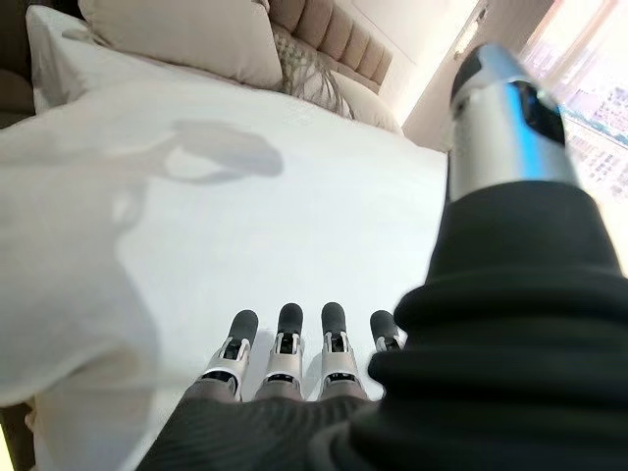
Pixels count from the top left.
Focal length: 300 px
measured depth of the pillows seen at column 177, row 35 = 0.729 m
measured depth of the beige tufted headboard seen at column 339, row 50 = 1.532 m
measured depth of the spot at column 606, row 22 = 1.732 m
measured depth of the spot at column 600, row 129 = 1.820 m
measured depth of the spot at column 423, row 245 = 0.360 m
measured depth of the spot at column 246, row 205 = 0.281 m
